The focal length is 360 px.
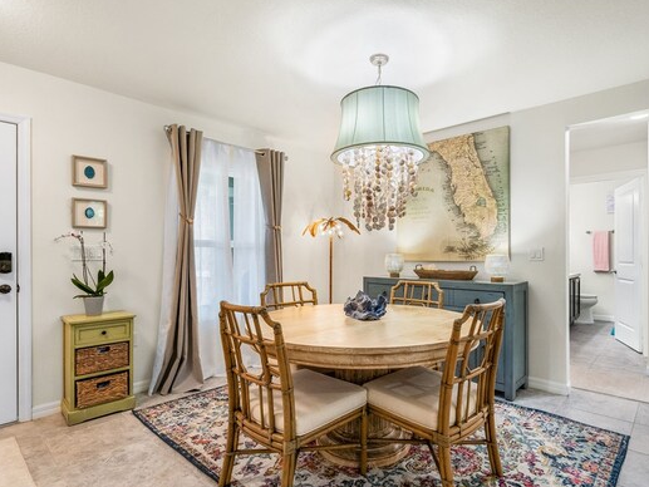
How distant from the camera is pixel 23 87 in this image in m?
2.82

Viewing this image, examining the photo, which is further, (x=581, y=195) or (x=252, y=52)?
(x=581, y=195)

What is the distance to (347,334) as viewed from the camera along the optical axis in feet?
5.91

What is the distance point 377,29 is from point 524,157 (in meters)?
1.91

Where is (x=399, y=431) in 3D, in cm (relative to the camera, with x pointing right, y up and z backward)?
(47, -115, -214)

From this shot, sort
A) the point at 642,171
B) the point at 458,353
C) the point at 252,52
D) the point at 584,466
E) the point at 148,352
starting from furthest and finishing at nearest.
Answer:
the point at 642,171, the point at 148,352, the point at 252,52, the point at 584,466, the point at 458,353

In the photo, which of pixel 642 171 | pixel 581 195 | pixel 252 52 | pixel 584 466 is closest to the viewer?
pixel 584 466

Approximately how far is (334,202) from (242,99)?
192cm

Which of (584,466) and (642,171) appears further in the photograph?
(642,171)

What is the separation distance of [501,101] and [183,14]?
8.16ft

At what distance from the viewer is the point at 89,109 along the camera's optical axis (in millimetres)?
3059

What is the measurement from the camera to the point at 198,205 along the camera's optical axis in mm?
3529

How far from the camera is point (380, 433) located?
6.73ft

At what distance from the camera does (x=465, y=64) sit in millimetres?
2460

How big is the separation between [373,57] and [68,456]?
10.1ft

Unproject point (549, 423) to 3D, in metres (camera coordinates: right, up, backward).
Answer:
(1.56, -1.25, -2.34)

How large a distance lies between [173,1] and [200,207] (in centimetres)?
183

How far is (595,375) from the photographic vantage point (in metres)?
3.27

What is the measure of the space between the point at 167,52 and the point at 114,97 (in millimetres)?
968

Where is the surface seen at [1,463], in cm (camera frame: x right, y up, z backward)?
(-181, -125, -217)

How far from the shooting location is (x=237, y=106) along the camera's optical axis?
3336 mm

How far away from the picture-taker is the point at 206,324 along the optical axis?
357 cm
